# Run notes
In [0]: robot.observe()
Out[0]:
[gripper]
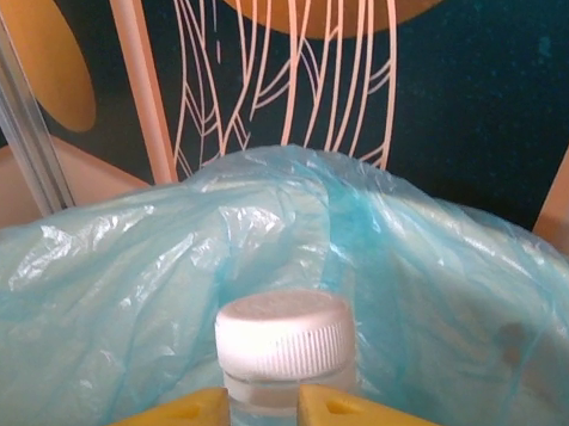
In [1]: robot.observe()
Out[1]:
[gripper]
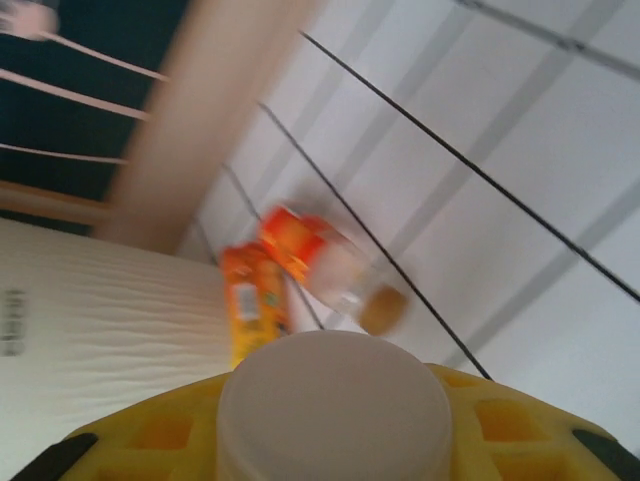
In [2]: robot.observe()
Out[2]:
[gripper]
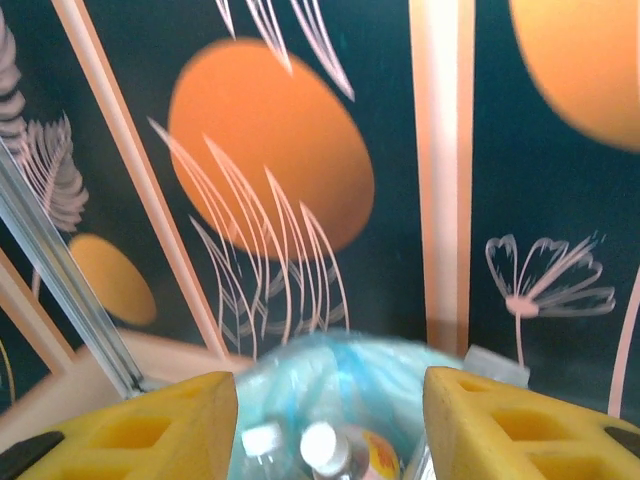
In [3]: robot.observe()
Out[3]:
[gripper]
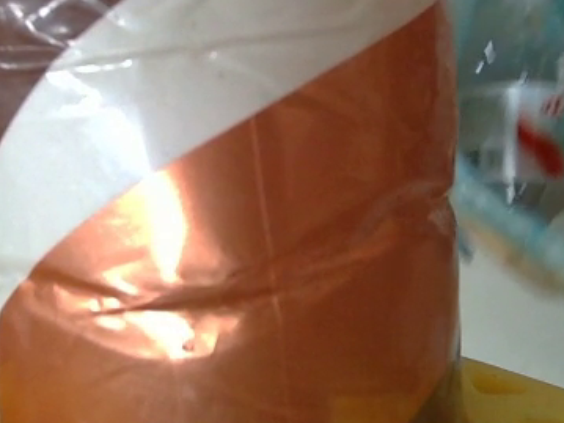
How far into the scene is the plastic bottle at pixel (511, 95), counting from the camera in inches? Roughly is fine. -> 13in
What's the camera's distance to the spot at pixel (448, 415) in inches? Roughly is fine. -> 3in
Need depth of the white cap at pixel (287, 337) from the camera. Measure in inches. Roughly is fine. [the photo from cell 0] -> 4in
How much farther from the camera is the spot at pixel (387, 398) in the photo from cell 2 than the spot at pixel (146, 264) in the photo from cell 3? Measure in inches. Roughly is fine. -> 11in
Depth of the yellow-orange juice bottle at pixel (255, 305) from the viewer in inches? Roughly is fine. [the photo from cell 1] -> 15in
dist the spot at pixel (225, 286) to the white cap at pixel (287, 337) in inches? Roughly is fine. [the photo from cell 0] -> 4in
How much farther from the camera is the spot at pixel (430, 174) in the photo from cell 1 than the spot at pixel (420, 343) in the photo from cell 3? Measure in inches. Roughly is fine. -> 10in
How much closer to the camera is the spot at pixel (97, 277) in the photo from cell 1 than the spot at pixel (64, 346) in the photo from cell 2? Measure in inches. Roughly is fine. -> 13in
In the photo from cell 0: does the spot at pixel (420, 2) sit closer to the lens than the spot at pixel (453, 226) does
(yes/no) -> no
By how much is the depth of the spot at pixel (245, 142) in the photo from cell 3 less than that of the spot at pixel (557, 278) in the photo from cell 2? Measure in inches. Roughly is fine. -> 11in
